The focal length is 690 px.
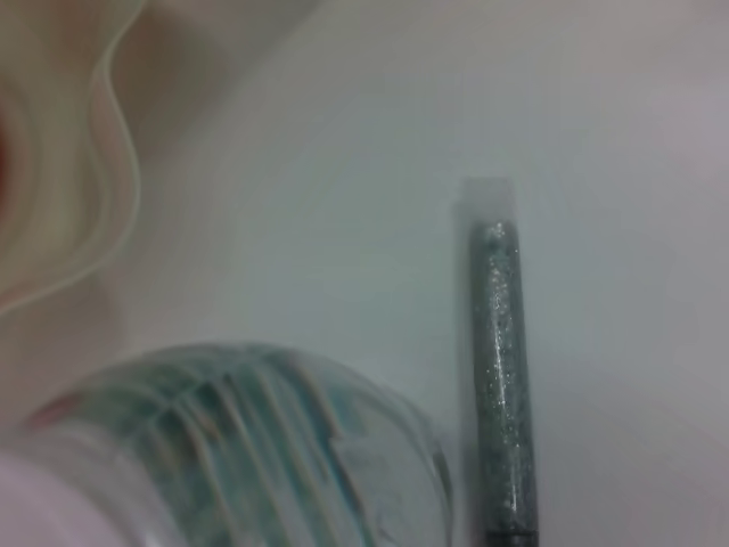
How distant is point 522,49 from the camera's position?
22.2 cm

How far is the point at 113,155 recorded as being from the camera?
0.764 ft

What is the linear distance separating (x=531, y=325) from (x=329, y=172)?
0.079 metres

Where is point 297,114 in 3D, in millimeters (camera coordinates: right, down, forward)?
(-20, -54, 230)

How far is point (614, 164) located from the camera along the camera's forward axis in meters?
0.208

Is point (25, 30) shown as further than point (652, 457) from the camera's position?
Yes

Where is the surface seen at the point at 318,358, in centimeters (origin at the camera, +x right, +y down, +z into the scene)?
(-1.2, 2.5, 21.0)

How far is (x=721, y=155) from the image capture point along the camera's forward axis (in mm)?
204

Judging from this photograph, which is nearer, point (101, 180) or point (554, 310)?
point (554, 310)

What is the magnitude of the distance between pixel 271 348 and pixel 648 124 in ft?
0.433

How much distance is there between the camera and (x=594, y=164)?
209 mm

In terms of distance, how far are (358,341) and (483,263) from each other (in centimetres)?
4.4

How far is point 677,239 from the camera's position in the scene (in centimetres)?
20.1

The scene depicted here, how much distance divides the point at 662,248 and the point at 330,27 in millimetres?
127

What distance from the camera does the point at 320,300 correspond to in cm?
21.4

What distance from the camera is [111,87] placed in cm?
23.8

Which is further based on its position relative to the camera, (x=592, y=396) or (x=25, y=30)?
(x=25, y=30)

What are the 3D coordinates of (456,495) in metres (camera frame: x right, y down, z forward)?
(0.028, 0.061, 0.195)

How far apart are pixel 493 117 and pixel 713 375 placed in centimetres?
9.8

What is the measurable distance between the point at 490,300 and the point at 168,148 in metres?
0.118

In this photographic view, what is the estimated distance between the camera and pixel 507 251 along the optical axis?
20.7cm
